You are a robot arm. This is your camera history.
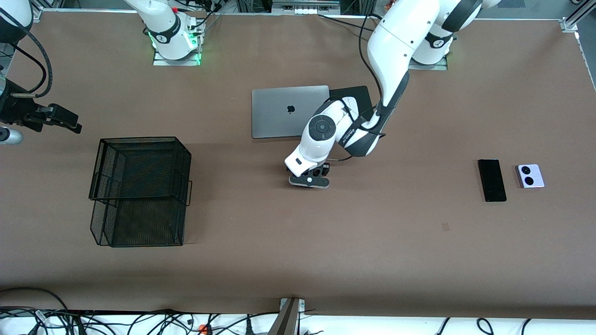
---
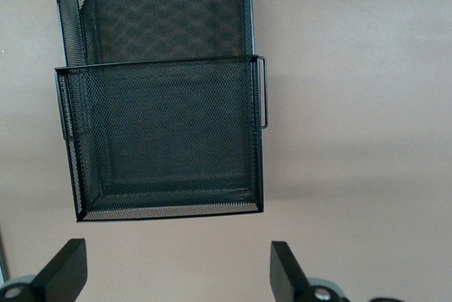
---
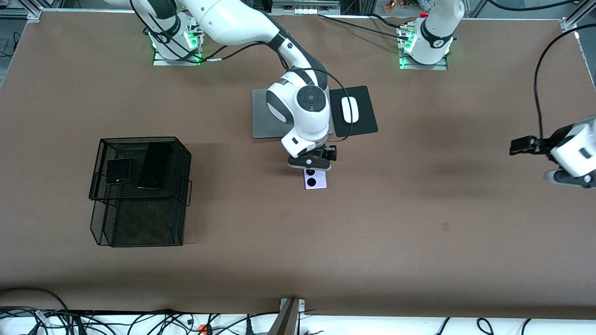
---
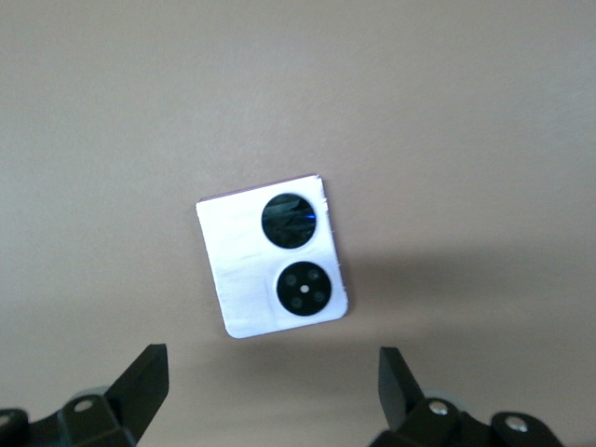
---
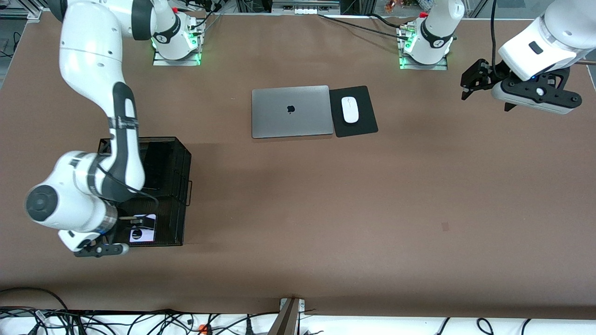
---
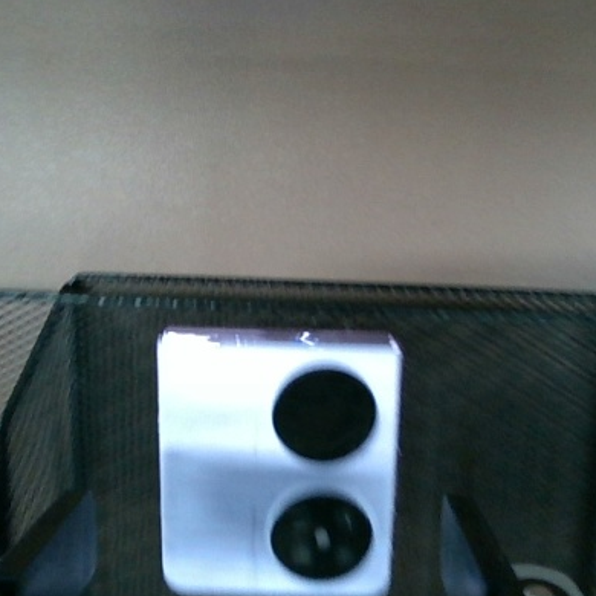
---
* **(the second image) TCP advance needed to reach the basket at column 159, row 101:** 15 inches
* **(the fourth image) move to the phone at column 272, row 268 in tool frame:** left by 0 inches, up by 1 inch, forward by 2 inches
